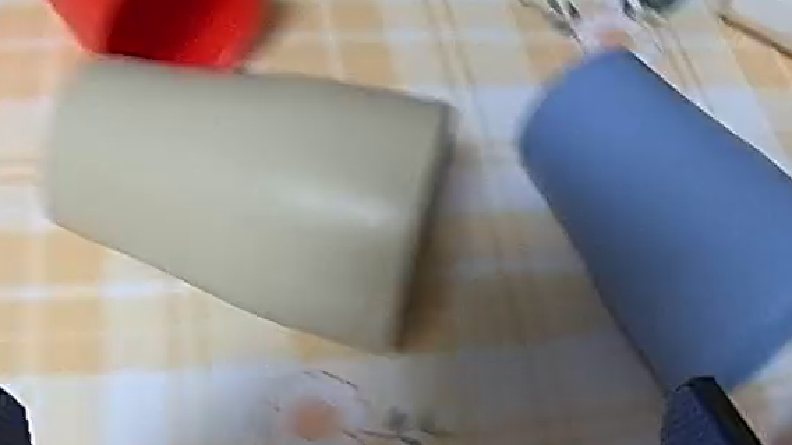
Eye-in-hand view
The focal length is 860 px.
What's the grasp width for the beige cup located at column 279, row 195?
About 6.0 cm.

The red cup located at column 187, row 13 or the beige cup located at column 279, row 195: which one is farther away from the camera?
I think the red cup.

